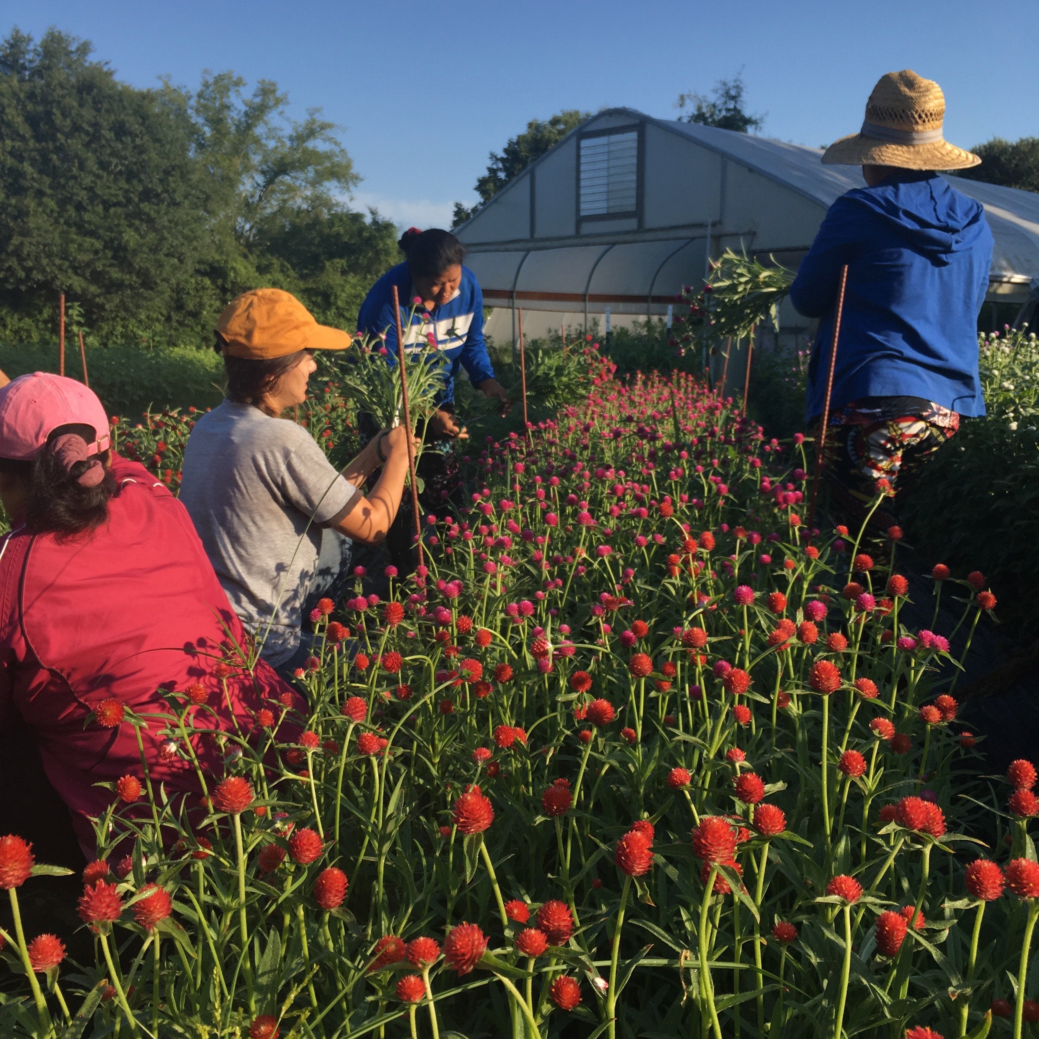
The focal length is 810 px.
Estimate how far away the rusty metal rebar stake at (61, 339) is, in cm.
271.7
